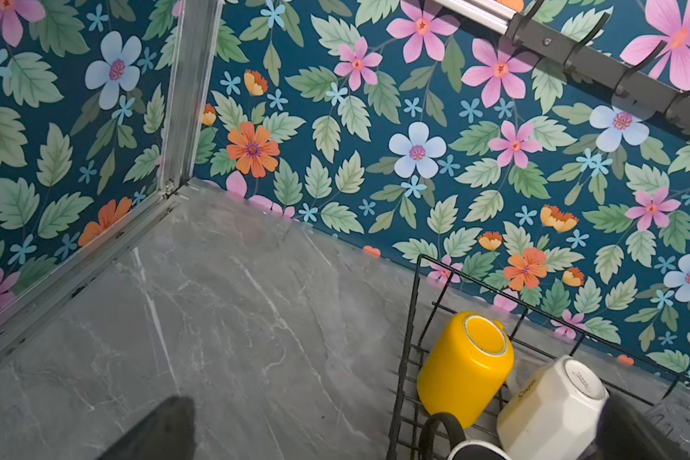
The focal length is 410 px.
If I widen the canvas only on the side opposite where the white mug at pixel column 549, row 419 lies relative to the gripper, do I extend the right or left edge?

Left

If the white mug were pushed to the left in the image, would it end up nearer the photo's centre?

Yes

